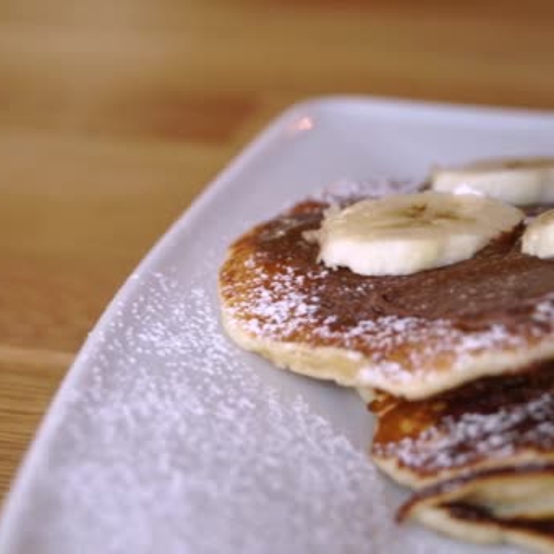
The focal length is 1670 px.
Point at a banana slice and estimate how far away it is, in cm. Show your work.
Position in the image: (412, 232)
Edges: (321, 245), (522, 216)
Size in the image = √((522 - 321)² + (245 - 216)²) = 203 px
Physical size ≈ 3.2 cm
Depth = focal length · physical size / size in the image = 1670 · 3.2 / 203 = 26.3 cm
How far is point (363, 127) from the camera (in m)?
0.35
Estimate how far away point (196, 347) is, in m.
0.25
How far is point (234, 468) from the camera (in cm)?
21.9
